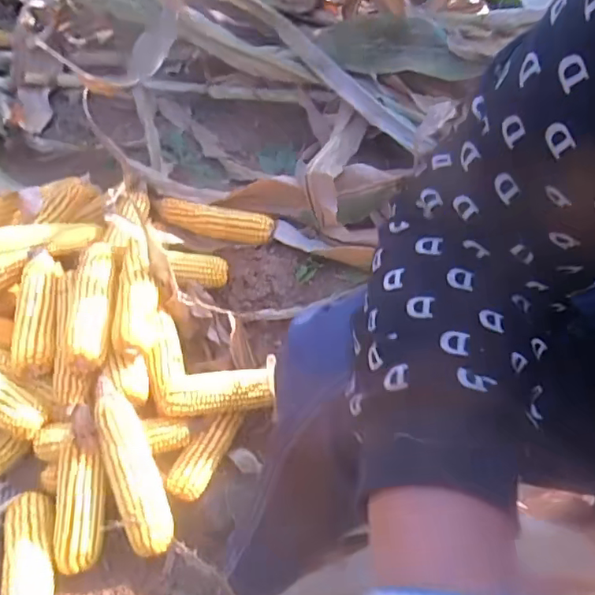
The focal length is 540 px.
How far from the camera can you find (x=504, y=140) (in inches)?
9.25

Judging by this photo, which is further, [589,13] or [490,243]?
[490,243]

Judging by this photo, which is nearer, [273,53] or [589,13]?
[589,13]

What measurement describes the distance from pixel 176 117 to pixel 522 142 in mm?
1074

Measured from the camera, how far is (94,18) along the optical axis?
1222mm

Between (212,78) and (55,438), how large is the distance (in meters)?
0.76

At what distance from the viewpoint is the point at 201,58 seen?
1.15 metres

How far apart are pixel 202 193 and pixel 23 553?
0.61 meters

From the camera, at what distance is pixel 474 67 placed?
3.103 ft

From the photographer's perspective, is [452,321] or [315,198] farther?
[315,198]

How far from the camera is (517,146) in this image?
0.23 meters

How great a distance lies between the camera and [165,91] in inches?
46.84

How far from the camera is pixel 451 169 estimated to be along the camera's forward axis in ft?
0.86

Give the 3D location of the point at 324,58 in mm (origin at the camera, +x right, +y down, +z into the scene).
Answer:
(58, -438, 1026)

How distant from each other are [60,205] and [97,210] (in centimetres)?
8.4

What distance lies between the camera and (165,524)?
69.0 cm

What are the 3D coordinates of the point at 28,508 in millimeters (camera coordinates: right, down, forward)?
(-330, 266, 713)

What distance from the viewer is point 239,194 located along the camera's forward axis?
95.7cm

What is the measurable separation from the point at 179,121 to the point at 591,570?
42.63 inches

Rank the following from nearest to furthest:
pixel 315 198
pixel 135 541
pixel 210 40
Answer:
1. pixel 135 541
2. pixel 315 198
3. pixel 210 40

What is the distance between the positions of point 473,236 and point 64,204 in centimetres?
88.1

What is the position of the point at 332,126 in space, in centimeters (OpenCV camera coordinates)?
(7.3, -31.1, 100.9)

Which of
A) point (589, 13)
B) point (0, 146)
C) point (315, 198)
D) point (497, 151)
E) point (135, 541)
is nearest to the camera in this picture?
point (589, 13)
